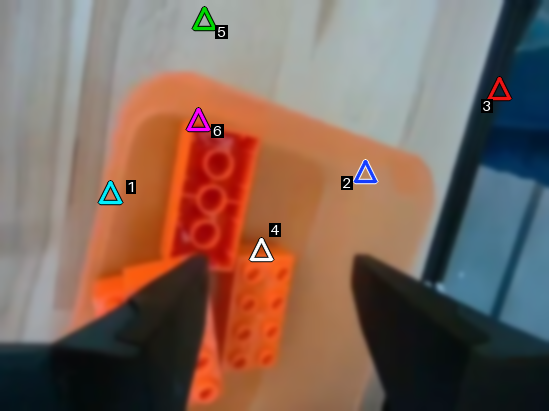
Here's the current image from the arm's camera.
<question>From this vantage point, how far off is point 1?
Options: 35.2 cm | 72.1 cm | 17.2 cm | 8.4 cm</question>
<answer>17.2 cm</answer>
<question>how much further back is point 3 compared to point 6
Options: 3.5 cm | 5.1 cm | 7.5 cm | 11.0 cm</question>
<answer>7.5 cm</answer>
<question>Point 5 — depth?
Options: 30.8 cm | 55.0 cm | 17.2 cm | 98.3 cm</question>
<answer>17.2 cm</answer>
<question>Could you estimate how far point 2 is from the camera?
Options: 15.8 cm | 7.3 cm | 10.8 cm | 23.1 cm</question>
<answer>23.1 cm</answer>
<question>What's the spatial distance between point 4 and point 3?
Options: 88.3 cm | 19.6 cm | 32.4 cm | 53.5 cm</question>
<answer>19.6 cm</answer>
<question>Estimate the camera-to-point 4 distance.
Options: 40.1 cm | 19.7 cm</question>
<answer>19.7 cm</answer>
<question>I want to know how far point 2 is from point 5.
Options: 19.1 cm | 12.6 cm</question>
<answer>12.6 cm</answer>
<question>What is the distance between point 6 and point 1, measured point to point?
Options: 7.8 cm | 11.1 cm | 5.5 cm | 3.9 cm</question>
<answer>5.5 cm</answer>
